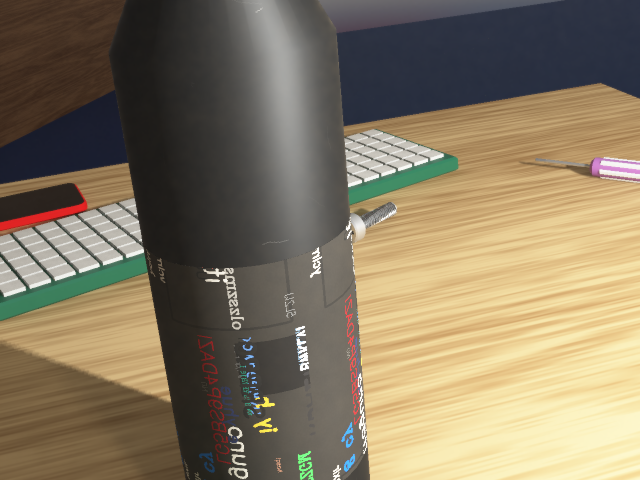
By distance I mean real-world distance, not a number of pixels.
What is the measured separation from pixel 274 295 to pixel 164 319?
2.09 inches

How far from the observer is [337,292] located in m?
0.367

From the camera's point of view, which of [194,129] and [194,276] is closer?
[194,129]

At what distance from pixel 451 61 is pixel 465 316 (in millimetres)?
3887

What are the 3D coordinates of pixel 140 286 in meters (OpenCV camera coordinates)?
(-0.136, 0.035, 0.684)

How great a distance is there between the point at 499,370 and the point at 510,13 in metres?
5.033

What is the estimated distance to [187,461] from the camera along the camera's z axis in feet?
1.323

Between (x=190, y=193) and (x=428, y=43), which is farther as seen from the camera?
(x=428, y=43)

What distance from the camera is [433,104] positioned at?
3710mm

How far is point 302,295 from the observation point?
13.91 inches

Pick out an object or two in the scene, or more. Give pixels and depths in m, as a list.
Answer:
- bolt (370, 219): 0.729 m

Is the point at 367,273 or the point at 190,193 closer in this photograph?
the point at 190,193

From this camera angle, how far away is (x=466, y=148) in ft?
2.978

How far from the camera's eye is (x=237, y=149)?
322 millimetres

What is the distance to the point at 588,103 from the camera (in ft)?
3.318

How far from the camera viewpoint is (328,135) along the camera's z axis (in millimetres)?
342

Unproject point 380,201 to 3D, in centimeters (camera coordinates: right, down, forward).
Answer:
(5.4, -3.4, 79.9)

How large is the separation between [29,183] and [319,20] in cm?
66.0
